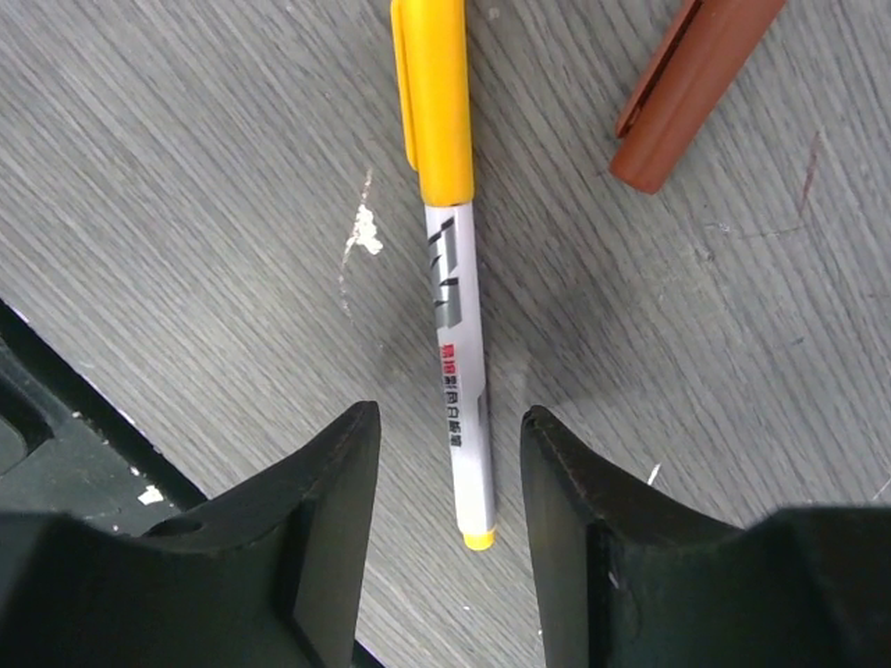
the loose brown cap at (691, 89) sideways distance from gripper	4 centimeters to the right.
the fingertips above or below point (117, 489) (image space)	Above.
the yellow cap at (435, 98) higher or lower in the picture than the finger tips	Higher.
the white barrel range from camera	14 centimeters.
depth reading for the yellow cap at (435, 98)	11 centimeters.
